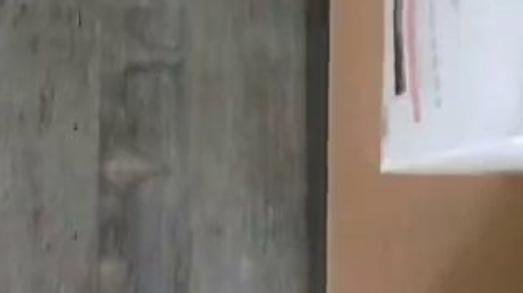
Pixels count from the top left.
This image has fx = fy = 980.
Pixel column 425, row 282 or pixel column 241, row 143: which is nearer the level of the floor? pixel column 241, row 143
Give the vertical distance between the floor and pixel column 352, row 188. 7.0 cm
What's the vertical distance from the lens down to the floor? 44.4 cm
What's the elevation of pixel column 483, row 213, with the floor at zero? 7.3 cm
